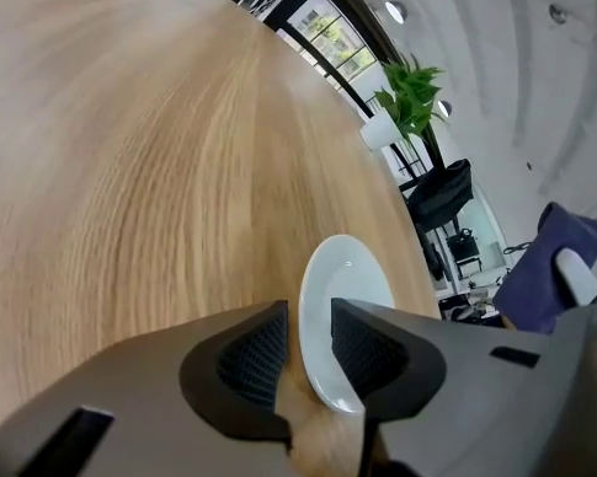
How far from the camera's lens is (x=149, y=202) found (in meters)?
0.075

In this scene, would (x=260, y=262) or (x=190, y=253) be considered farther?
(x=260, y=262)

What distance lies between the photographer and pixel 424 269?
1.477 feet

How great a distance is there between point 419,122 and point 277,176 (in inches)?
18.29

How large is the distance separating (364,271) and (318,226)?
57 millimetres

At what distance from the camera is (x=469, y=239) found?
2498 millimetres

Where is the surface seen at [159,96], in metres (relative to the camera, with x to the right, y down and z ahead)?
(-0.094, -0.090, 0.085)

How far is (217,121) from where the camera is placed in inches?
4.61

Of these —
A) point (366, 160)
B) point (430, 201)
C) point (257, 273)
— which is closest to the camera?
point (257, 273)

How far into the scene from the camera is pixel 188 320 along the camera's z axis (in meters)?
0.075

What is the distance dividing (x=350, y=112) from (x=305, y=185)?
48.3 cm

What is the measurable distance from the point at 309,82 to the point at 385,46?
45.7cm

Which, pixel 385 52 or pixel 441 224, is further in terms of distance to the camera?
pixel 441 224

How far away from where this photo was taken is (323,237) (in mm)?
165

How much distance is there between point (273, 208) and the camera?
0.133 meters

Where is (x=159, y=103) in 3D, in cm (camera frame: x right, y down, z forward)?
(-9.2, -8.3, 8.5)

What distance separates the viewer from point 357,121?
51.2cm

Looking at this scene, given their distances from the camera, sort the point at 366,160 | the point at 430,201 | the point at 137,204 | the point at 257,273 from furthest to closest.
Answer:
the point at 430,201
the point at 366,160
the point at 257,273
the point at 137,204

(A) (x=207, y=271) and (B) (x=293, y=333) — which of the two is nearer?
(A) (x=207, y=271)

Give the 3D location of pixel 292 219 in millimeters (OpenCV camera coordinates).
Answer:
(-5, -15, 144)

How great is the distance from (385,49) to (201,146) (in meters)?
0.780

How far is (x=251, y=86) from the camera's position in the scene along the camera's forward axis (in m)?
0.162

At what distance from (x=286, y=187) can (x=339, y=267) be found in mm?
79
